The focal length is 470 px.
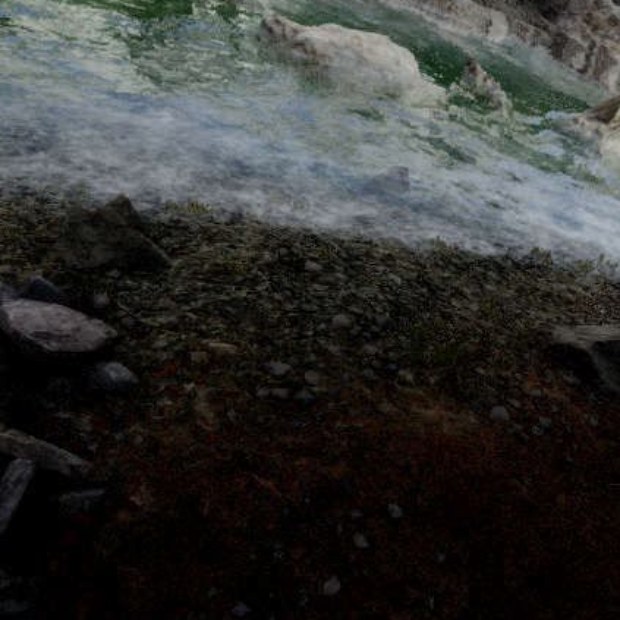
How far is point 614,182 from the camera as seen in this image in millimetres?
17934

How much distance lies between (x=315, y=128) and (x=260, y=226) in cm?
725

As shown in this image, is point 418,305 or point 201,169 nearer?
point 418,305

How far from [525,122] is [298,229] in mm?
17748

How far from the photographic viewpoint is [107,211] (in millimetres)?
5950

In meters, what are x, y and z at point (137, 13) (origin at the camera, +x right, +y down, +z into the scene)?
(-6.01, -10.38, 17.10)

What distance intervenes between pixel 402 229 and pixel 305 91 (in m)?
8.31

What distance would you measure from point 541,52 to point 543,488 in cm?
3355

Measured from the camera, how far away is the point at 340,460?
368 centimetres

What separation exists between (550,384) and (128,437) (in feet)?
14.2

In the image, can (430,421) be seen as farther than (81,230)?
No

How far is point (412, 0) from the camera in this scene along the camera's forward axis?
27.7 m

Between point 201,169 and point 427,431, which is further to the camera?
point 201,169

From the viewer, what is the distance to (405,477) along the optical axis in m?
3.64

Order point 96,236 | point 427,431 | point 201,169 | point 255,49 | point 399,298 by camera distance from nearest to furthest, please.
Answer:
1. point 427,431
2. point 96,236
3. point 399,298
4. point 201,169
5. point 255,49

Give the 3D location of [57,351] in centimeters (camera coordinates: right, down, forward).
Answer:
(-199, 33, 387)

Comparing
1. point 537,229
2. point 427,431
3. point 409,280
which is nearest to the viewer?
point 427,431

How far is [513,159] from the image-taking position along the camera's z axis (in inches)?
666

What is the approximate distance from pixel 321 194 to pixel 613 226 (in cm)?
967

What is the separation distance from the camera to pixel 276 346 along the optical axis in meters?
4.75

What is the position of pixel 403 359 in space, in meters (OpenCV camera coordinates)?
(1.02, 0.54, 4.96)

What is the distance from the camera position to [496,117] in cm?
1786

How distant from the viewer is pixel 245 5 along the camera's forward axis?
20.0m
